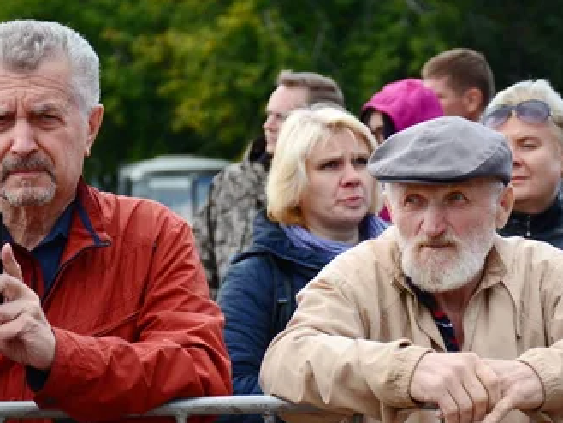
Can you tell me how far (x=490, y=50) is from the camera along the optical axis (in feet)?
172

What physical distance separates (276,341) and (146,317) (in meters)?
0.29

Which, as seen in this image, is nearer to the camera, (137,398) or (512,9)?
(137,398)

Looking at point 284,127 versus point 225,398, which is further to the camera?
point 284,127

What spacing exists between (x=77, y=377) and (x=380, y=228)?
3.35 meters

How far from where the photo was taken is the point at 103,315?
6.57m

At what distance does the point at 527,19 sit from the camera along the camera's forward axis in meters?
52.9

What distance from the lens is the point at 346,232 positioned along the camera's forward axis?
919cm

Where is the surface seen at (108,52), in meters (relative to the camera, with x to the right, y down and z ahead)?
(-3.07, -2.83, 54.43)

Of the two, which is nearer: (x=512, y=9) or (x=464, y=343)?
(x=464, y=343)

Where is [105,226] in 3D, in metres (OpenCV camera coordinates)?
(-0.39, 0.03, 6.68)

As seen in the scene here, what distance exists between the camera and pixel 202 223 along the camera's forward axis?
1150 cm

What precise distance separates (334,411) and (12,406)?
671 millimetres

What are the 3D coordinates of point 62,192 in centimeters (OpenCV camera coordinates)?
(-47, -4, 662)

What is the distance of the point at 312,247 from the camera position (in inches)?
346

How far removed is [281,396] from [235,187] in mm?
4917

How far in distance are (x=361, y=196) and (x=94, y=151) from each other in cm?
5065

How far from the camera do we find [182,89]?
52188mm

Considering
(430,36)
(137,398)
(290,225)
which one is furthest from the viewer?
(430,36)

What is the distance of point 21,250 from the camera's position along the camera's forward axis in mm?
6549

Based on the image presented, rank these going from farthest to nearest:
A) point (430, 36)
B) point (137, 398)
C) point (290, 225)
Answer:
point (430, 36) > point (290, 225) > point (137, 398)

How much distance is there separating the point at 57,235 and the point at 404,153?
2.53 feet

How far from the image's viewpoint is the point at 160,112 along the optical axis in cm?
5608
